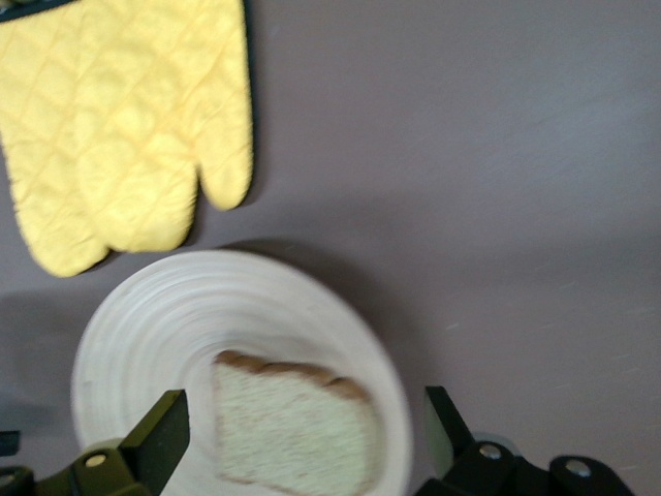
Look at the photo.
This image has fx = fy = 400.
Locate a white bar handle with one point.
can't see any white bar handle

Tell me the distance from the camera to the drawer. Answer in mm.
no drawer in this image

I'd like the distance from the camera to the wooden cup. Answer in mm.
can't see any wooden cup

